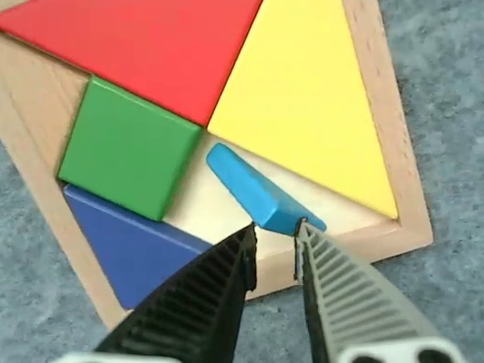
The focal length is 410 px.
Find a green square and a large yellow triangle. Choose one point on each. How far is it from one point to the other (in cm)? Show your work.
Green square: pixel (129, 150), depth ≈ 12.7 cm
Large yellow triangle: pixel (293, 105), depth ≈ 12.2 cm
Difference in the image plane ≈ 5.3 cm
Depth difference = 12.7 - 12.2 = 0.5 cm
Total distance = √(difference in the image plane² + depth difference²) = √(5.3² + 0.5²) = 5.3 cm
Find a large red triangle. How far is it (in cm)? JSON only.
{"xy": [159, 27], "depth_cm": 11.6}
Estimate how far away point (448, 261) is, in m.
0.148
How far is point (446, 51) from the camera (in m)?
0.125
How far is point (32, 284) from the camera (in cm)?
15.4
